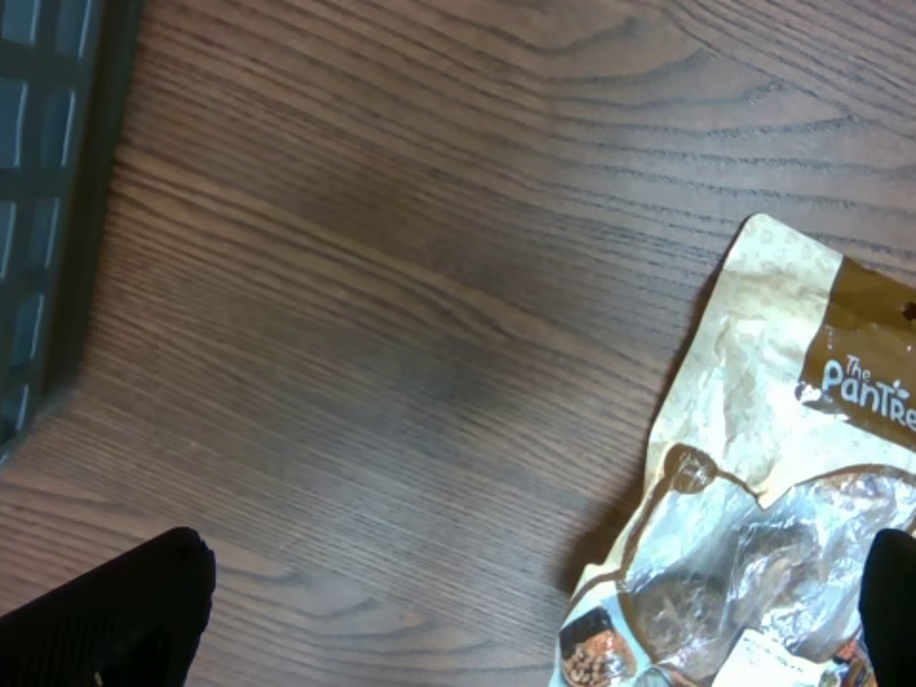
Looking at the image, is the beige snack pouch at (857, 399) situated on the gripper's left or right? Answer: right
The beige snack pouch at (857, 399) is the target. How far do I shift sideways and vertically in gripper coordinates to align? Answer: right by 5.1 in / down by 2.1 in
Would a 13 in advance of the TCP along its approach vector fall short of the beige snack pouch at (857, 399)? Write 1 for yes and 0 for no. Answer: 0
